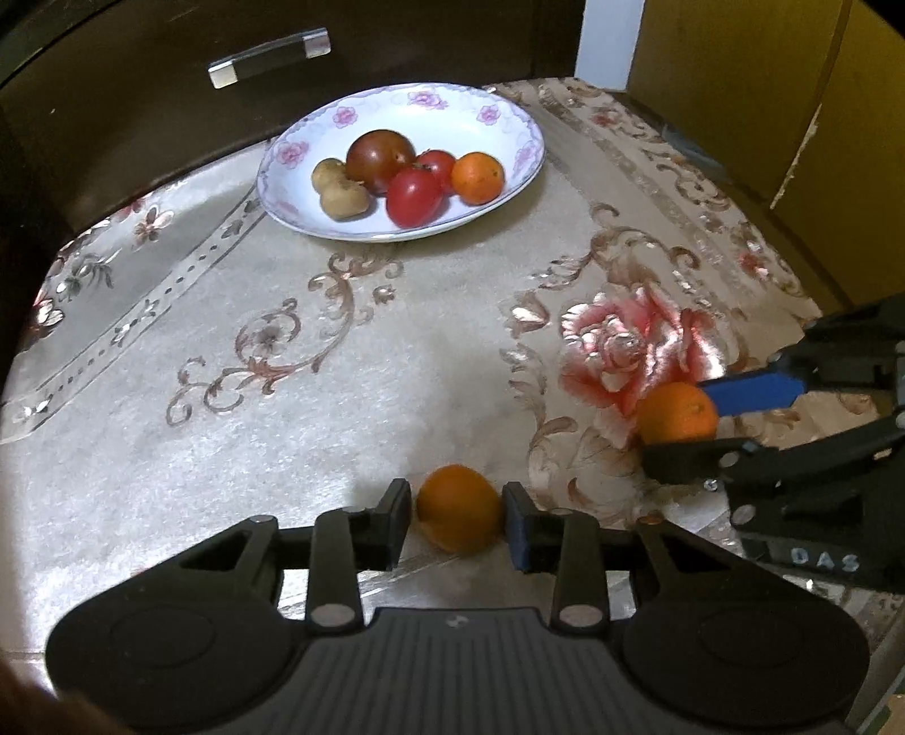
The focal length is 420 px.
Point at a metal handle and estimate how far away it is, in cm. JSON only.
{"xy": [309, 44], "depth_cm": 20.9}
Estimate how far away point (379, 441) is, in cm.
18.0
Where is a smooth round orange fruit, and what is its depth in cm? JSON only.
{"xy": [460, 509], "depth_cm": 13.8}
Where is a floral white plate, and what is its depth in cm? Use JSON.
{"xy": [453, 118], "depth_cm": 26.8}
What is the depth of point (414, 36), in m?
0.244
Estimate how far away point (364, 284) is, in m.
0.219
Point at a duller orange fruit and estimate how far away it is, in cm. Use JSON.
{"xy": [677, 411], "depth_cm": 15.2}
